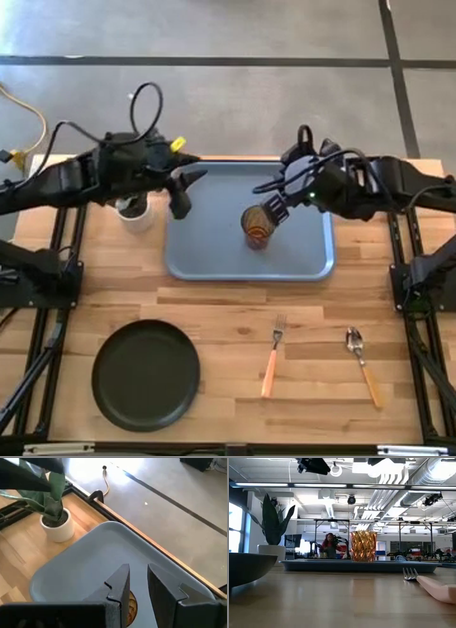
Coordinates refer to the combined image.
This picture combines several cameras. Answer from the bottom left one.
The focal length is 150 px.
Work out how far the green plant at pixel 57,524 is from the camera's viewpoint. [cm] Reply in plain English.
Approximately 49.5 centimeters.

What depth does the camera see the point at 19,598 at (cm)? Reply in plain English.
Somewhere near 43.4 centimeters.

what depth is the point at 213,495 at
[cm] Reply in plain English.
Depth: 203.8 centimeters.

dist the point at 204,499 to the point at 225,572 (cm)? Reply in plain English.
107.2 centimeters

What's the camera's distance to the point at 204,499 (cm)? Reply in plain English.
Looks like 198.2 centimeters.

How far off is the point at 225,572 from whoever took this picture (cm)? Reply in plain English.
Depth: 138.4 centimeters.

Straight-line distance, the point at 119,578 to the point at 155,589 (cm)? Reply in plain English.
2.2 centimeters or so.

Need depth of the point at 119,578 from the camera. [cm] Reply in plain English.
Roughly 7.8 centimeters from the viewpoint.

